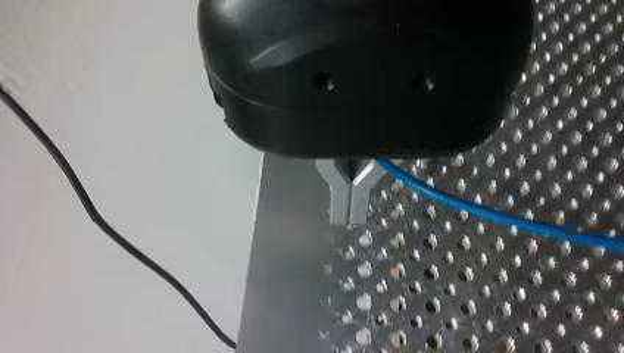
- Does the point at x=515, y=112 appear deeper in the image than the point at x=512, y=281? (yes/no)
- Yes
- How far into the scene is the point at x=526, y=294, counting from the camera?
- About 10.3 inches
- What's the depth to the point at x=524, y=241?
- About 10.9 inches
